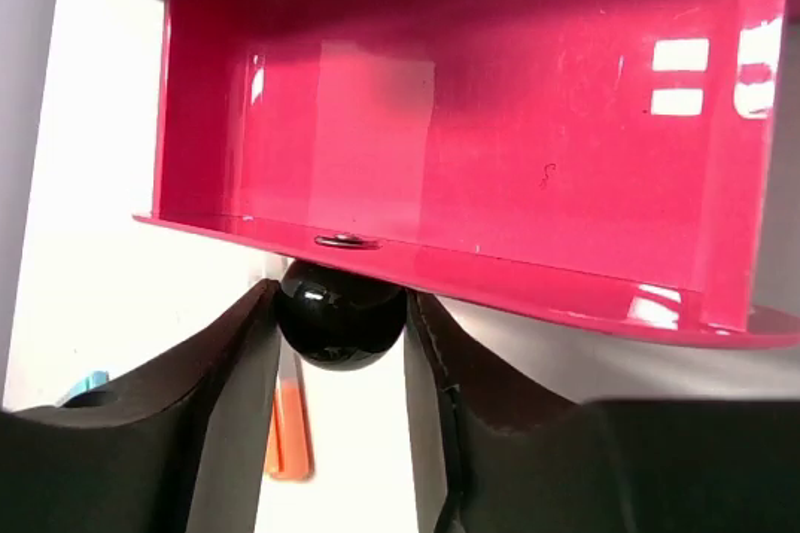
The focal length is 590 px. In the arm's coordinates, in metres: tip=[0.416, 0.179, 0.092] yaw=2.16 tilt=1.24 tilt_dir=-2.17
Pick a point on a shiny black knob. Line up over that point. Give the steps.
Shiny black knob: at (340, 317)
Where the gripper would land: (518, 307)
Error right in the picture ~ 0.016 m (as if seen from straight overhead; perspective puts the point's pixel left of the landing spot)
Error up in the picture ~ -0.006 m
Picture right, in the arm's axes = (cos(yaw), sin(yaw)) = (cos(2.16), sin(2.16)) = (-0.556, 0.831)
Picture up, in the arm's axes = (-sin(yaw), cos(yaw)) = (-0.831, -0.556)
Move = error right * picture right + error up * picture up = 0.016 * (-0.556, 0.831) + (-0.006) * (-0.831, -0.556) = (-0.004, 0.017) m
Goal = tip + move = (0.416, 0.179) + (-0.004, 0.017) = (0.412, 0.196) m
Distance to move = sqrt((-0.004)**2 + 0.017**2) = 0.017 m
Lined up before moving (within 0.02 m)? 0.017 < 0.02, so yes
